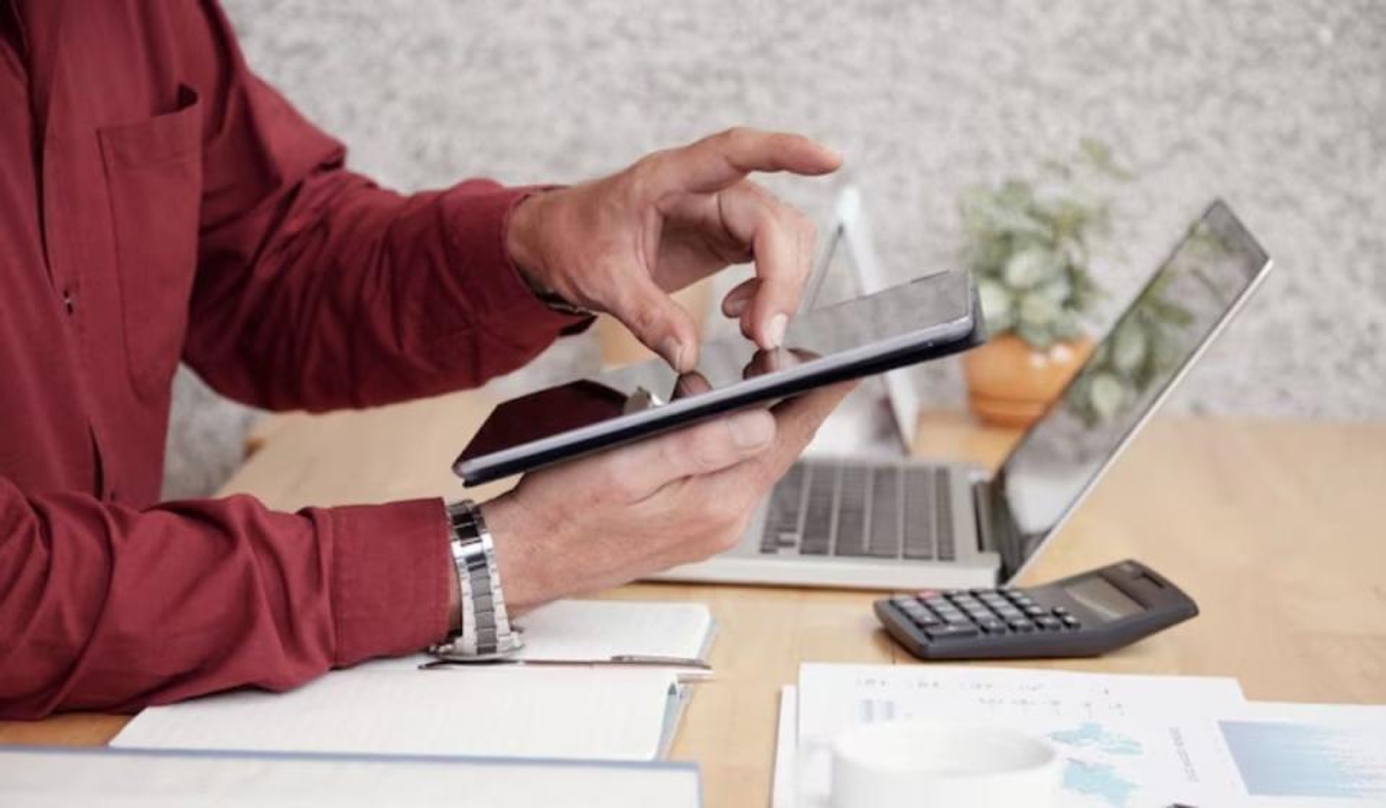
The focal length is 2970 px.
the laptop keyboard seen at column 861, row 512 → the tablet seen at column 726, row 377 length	0.32 m
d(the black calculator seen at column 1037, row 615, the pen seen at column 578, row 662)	0.22 m
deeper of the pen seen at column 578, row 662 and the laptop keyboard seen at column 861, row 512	the laptop keyboard
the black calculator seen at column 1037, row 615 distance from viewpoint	1.43 m
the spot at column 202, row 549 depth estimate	1.35 m
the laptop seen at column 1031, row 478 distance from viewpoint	1.67 m
